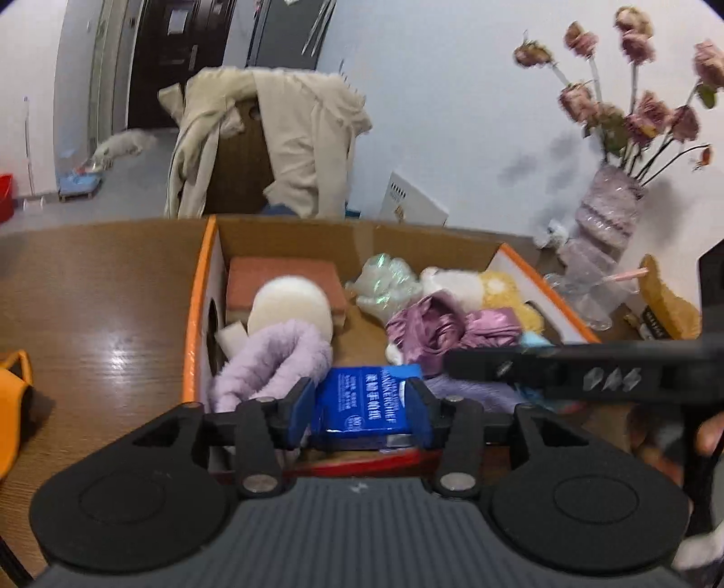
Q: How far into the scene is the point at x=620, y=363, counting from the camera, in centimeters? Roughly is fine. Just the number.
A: 9
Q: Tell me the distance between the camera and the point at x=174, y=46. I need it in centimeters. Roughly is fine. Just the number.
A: 275
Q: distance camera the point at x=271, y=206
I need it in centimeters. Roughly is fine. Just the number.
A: 87
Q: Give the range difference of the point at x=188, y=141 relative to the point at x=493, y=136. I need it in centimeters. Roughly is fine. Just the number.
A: -19
